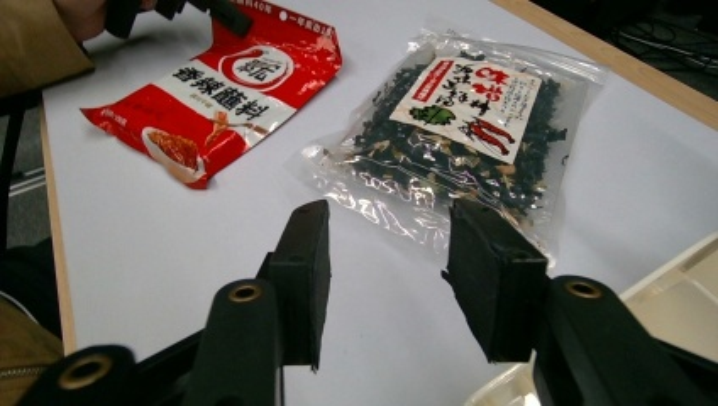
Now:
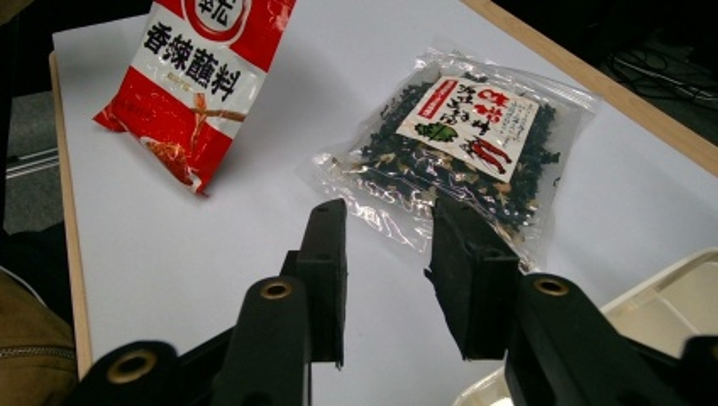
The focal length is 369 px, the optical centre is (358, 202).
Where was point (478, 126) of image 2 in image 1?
[477, 106]
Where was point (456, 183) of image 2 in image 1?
[456, 168]
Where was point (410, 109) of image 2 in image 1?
[404, 93]
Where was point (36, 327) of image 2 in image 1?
[23, 345]
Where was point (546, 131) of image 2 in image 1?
[550, 107]
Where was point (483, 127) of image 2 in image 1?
[482, 107]
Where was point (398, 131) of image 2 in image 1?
[392, 116]
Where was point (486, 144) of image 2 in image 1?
[487, 125]
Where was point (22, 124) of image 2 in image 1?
[26, 140]
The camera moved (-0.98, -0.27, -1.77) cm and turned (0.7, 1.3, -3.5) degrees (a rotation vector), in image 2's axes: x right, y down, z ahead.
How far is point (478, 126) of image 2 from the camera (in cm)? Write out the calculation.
Same point in image 1: (477, 106)
Lens distortion: small
With the camera's turn undone = (477, 106) rotated by (-0.7, -1.3, 3.5) degrees = (473, 119)
Disparity in y = 119 - 126 = -7 px, too small to triangulate
Depth ~ 32.5 cm
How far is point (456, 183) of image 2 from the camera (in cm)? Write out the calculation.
Same point in image 1: (456, 168)
Lens distortion: small
With the camera's turn undone = (456, 168) rotated by (-0.7, -1.3, 3.5) degrees = (449, 178)
Disparity in x = 449 - 456 = -7 px, too small to triangulate
Depth ~ 28.4 cm
